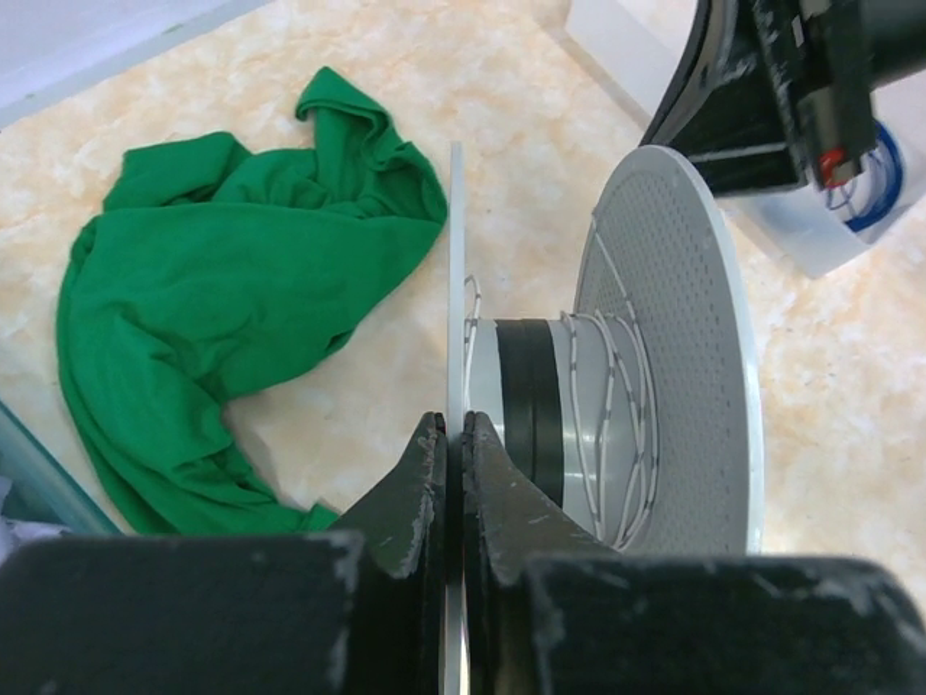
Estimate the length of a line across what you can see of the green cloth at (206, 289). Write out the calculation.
True size ≈ 17.1 cm
Opposite edges: (76, 242), (345, 341)
Size in pixels = √((345 - 76)² + (341 - 242)²) = 287 px
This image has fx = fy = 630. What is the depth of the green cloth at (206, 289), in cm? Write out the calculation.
Distance = focal length · true size / size in pixels = 630 · 17.1 / 287 = 37.5 cm
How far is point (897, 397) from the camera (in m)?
0.45
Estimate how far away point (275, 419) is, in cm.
39.8
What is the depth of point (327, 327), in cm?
38.7
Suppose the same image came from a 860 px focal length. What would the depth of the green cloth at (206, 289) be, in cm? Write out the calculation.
Distance = focal length · true size / size in pixels = 860 · 17.1 / 287 = 51.2 cm
